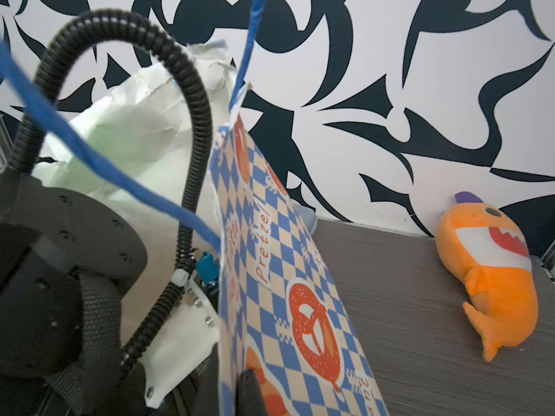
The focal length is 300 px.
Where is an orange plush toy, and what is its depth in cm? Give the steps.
Pixel: (484, 255)
Endpoints: (458, 193), (523, 341)
Apparent size = sqrt((523 - 458)**2 + (341 - 193)**2) = 162 px
Actual size ~ 23.6 cm
Distance = focal length * actual size / apparent size = 300 * 23.6 / 162 = 43.7 cm
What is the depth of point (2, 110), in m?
0.675
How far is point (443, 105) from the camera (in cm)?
46.6
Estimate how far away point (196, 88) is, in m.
0.116
